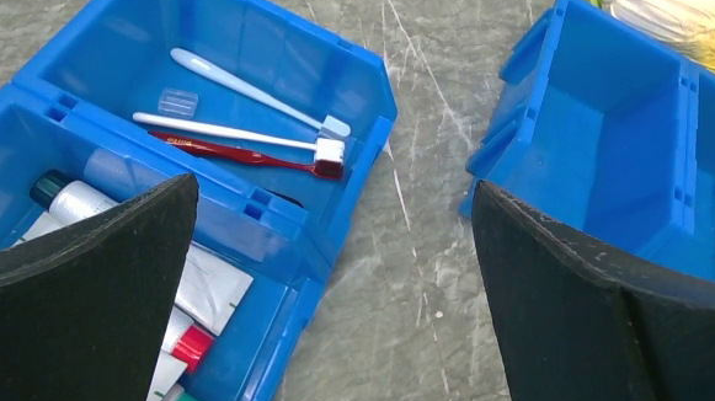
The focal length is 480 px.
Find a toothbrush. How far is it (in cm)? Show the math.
Location: (334, 128)
Opposite edges: (171, 50), (347, 135)
Span in pixels = sqrt((347 - 171)^2 + (135 - 50)^2) = 195 px
Real span: about 18.3 cm
Distance = focal length * real span / span in pixels = 480 * 18.3 / 195 = 45.0 cm
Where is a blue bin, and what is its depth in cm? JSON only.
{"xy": [60, 117], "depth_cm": 29.7}
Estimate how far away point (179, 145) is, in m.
0.409
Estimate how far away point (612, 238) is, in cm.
43.9
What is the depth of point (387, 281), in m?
0.415
